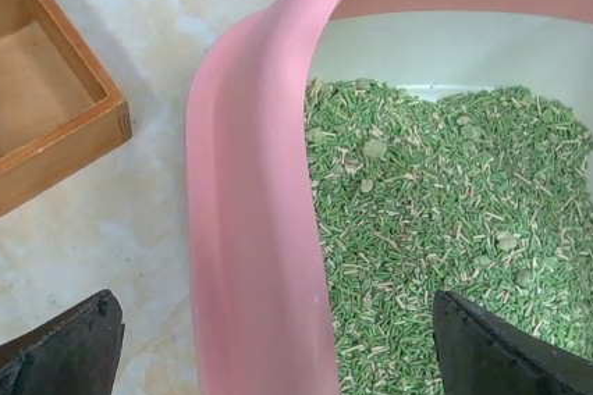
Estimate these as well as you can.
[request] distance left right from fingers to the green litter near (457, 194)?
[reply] Just about 10.1 cm right.
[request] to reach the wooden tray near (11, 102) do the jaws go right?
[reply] No.
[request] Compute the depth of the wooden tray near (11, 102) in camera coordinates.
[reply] I'd estimate 29.8 cm.
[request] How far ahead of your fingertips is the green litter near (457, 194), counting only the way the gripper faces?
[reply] 13.5 cm or so.
